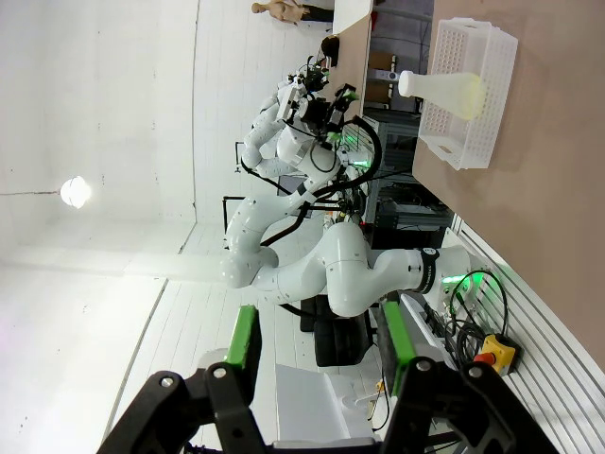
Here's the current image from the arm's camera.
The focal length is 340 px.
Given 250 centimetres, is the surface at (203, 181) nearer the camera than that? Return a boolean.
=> False
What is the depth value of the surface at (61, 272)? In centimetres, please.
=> The camera is separated from the surface at (61, 272) by 301.4 centimetres.
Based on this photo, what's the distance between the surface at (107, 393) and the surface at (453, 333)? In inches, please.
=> Measured in 3D, the distance from the surface at (107, 393) to the surface at (453, 333) is 90.1 inches.
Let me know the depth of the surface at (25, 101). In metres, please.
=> From the lens, the surface at (25, 101) is about 3.015 metres away.
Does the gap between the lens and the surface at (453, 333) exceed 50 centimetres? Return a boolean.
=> True
